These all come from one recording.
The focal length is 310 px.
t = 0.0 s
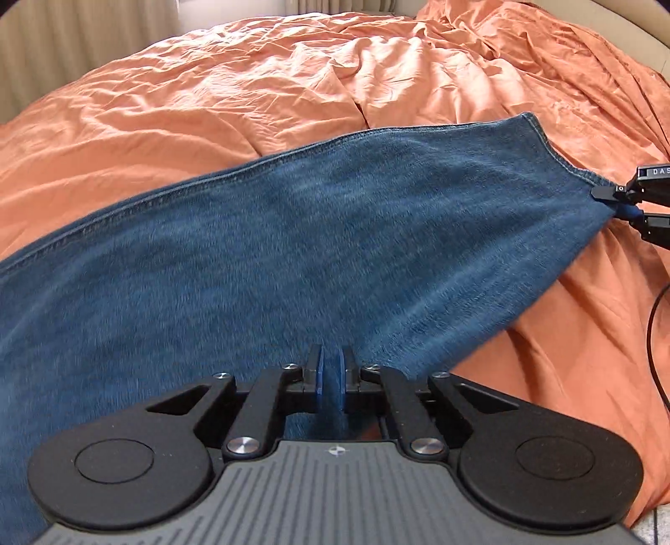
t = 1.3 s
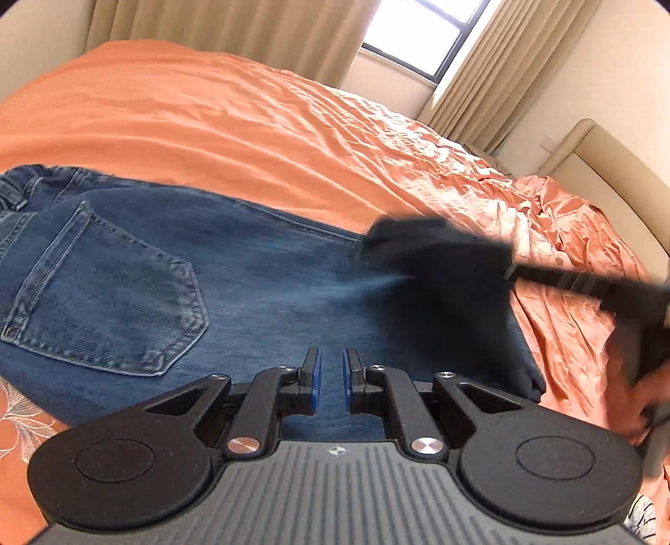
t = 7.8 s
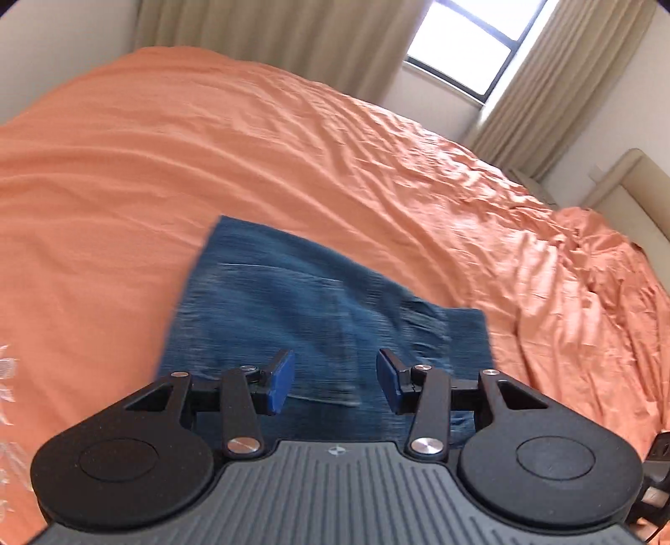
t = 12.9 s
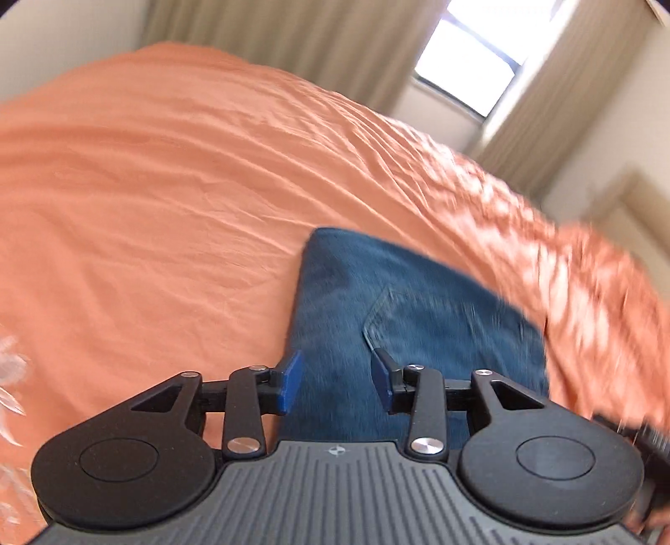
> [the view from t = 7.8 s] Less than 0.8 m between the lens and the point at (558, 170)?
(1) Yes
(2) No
2
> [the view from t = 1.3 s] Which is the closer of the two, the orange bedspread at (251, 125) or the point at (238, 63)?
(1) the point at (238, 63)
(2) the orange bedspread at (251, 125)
2
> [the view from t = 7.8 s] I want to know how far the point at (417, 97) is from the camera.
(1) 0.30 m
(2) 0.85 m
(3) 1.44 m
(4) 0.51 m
3
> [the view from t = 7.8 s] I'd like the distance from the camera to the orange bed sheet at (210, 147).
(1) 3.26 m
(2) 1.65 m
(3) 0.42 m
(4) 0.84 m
3
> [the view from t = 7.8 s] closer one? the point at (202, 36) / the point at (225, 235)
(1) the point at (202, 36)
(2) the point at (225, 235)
2
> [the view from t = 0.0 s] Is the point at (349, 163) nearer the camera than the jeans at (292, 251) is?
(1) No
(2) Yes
1
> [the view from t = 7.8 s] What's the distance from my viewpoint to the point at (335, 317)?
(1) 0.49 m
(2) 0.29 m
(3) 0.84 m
2
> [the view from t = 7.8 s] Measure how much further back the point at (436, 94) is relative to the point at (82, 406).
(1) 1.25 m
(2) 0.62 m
1
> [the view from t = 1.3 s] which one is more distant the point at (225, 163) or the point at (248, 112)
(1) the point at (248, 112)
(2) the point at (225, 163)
1
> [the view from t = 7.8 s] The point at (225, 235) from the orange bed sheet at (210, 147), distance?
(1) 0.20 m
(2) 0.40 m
1
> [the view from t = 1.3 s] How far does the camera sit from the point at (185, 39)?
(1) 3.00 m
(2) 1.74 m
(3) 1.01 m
3
